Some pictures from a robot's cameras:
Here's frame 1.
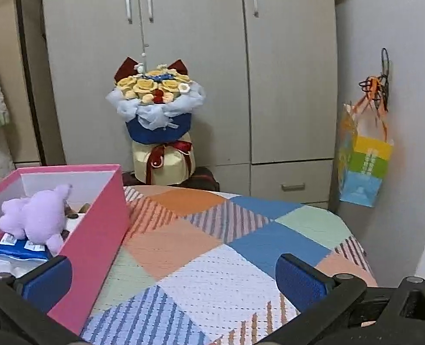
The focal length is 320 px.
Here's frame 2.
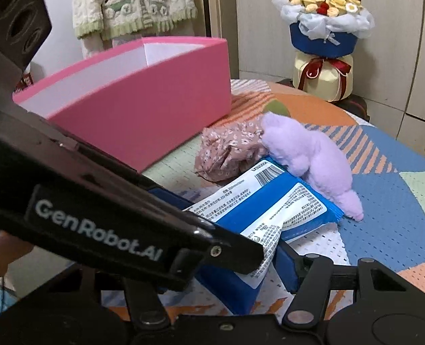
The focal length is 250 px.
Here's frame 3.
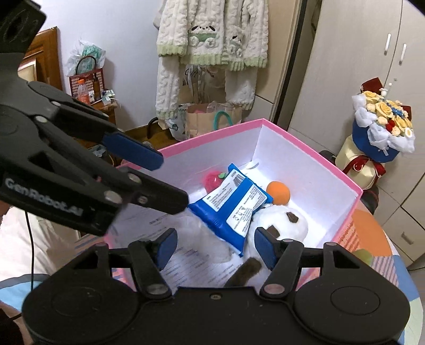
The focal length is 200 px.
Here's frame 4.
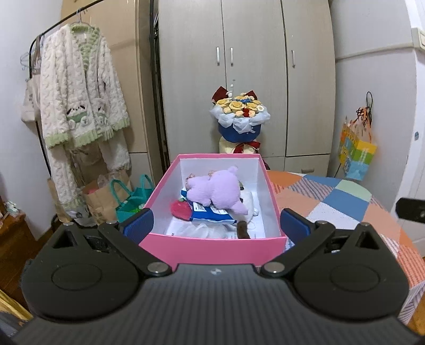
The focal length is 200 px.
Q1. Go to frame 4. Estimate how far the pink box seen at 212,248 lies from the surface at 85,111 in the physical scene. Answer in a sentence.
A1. It's about 912 millimetres.

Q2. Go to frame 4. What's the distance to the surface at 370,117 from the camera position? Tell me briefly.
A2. About 719 millimetres.

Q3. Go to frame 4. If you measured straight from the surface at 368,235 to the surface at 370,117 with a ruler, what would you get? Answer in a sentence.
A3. I get 968 millimetres.

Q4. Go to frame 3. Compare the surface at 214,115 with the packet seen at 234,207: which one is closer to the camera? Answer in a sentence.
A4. That would be the packet seen at 234,207.

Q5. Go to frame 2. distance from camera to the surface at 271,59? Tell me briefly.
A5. Approximately 914 millimetres.

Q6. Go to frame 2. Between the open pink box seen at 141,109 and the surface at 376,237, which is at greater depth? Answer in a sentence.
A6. The open pink box seen at 141,109 is deeper.

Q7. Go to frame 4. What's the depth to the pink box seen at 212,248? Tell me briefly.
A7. Estimated at 229 millimetres.

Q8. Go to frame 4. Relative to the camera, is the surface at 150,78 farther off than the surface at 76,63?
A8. Yep.

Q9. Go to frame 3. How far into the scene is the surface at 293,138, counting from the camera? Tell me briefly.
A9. 287 millimetres, roughly.

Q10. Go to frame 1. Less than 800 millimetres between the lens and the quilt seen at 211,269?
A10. Yep.

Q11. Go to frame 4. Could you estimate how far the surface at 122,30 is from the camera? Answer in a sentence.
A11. The surface at 122,30 sits about 945 millimetres away.

